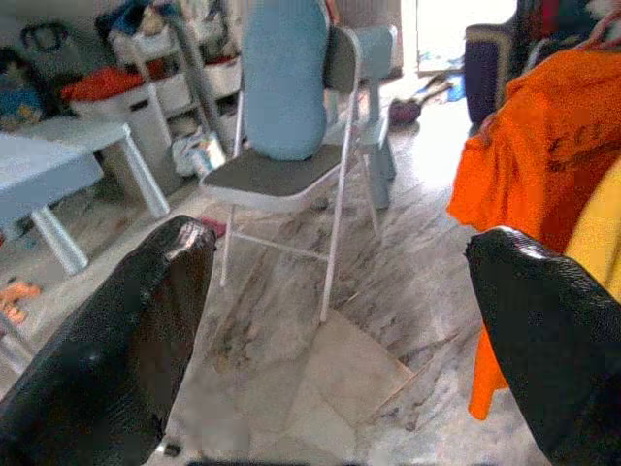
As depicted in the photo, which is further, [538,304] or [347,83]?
[347,83]

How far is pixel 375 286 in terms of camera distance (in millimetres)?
1174

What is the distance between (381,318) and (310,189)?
1.343 feet

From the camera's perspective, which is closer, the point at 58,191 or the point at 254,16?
the point at 58,191

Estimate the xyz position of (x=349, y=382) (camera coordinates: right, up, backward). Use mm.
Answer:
(93, -366, -946)

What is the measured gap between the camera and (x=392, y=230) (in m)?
1.369

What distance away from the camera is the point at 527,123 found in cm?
47.4

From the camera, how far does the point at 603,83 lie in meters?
0.472

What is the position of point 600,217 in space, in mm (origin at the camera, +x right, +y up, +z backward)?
(324, 13, -440)

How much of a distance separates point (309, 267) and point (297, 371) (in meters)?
0.379

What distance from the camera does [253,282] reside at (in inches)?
50.26

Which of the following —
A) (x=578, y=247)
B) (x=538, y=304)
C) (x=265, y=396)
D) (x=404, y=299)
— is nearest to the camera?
(x=538, y=304)

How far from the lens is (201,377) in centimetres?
102.3

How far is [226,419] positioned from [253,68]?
2.961ft

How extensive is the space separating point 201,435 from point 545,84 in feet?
3.085

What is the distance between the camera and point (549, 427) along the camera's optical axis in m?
0.073

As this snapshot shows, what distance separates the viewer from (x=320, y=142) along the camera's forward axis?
106.0 centimetres

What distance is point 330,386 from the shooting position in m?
0.943

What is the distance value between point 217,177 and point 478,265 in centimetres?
105.4

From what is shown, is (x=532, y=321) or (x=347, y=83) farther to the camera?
(x=347, y=83)

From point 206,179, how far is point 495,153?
0.804 m

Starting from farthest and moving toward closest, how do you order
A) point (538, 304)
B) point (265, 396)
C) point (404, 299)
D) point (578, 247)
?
point (404, 299), point (265, 396), point (578, 247), point (538, 304)

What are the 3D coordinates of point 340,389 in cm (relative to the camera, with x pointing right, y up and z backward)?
(6.9, -38.0, -93.5)
